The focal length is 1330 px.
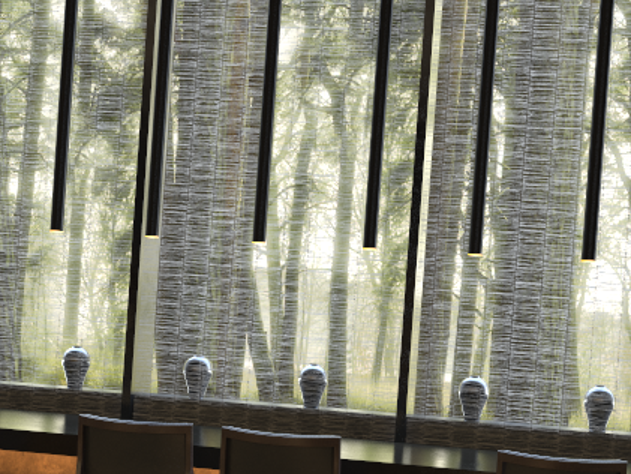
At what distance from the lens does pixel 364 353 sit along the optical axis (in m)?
20.0

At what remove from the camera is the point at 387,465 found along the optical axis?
17.4ft

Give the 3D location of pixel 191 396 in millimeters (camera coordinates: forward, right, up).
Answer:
(7119, -674, -865)

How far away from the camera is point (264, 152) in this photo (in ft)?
19.2

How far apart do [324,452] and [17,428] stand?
4.99ft

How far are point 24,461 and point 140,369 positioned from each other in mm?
1329

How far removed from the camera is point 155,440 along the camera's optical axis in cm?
502

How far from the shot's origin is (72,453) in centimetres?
555

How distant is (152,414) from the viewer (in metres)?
7.15

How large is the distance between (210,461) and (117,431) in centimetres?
55

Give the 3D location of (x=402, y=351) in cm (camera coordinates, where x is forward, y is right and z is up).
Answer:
(687, 45, -60)

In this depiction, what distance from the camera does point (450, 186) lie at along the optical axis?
65.5ft

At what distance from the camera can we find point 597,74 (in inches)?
222

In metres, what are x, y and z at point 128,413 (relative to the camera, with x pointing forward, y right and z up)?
(7.11, -1.02, -0.95)

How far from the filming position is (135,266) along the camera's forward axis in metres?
7.17

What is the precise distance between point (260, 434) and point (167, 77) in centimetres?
186
